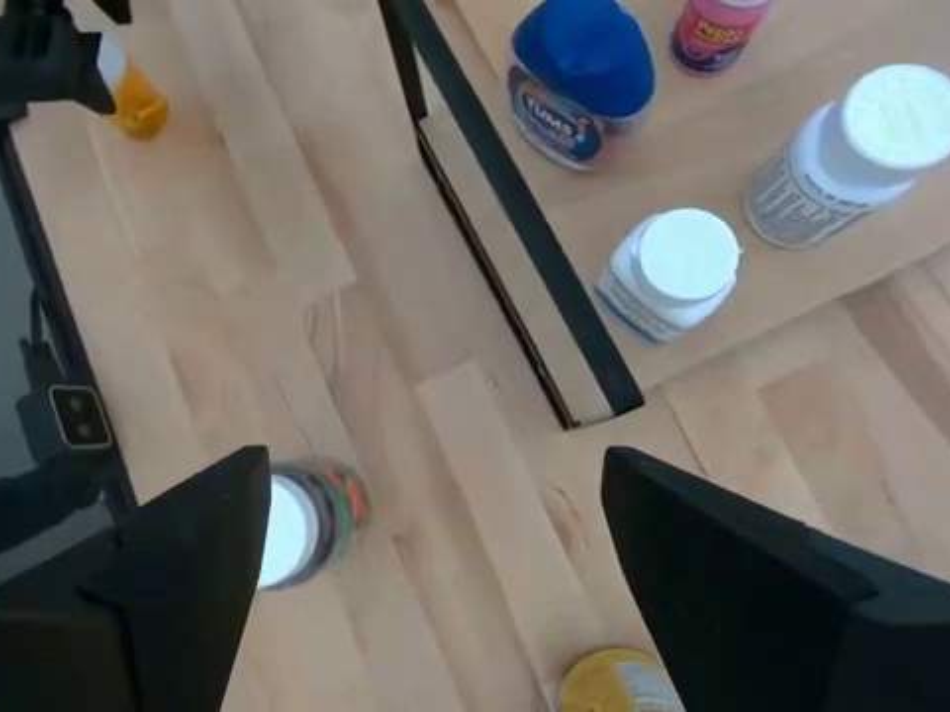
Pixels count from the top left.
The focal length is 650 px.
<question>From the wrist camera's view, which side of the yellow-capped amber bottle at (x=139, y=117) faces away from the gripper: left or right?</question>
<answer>left</answer>
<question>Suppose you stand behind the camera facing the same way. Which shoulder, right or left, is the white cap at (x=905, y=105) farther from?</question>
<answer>left</answer>
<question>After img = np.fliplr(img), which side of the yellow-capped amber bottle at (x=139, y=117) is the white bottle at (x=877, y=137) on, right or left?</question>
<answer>left</answer>
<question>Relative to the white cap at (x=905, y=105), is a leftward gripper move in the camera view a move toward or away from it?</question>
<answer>away from</answer>
